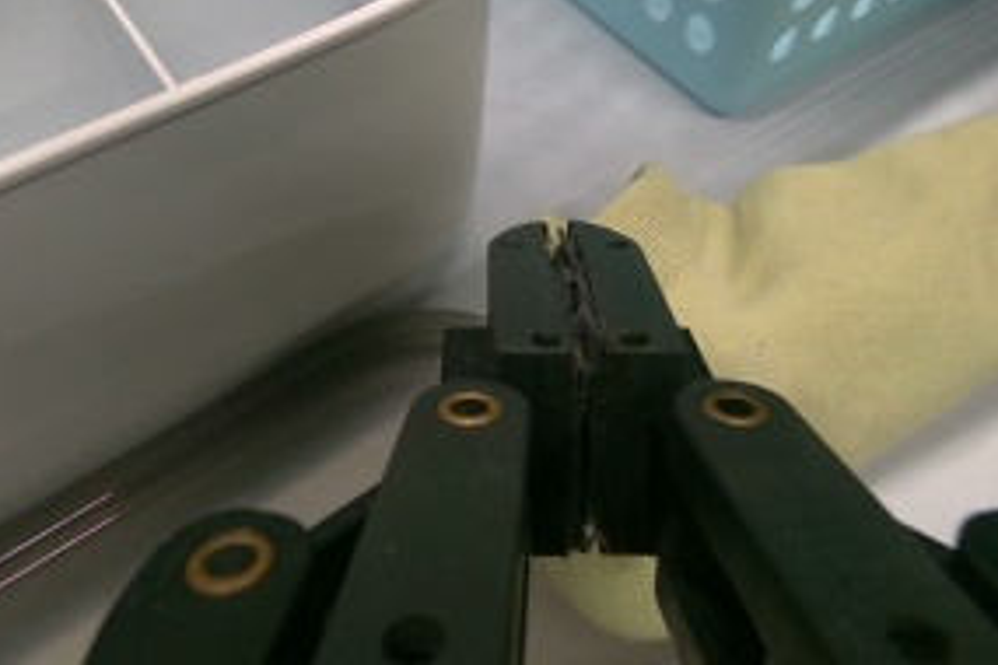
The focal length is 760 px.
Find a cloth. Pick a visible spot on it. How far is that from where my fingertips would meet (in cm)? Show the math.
Where the fingertips would meet: at (546, 295), depth ≈ 11.4 cm
Cloth: at (894, 267), depth ≈ 14.8 cm
Forward = object depth - fingertip depth = 14.8 - 11.4 = 3.4 cm
Right of the fingertips ≈ 7.1 cm
Down from the fingertips ≈ -0.3 cm
Distance = √(forward² + right² + down²) = √(3.4² + 7.1² + (-0.3)²) = 7.9 cm
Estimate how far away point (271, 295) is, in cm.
13.3
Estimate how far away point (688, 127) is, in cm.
19.8
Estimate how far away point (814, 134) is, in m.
0.197
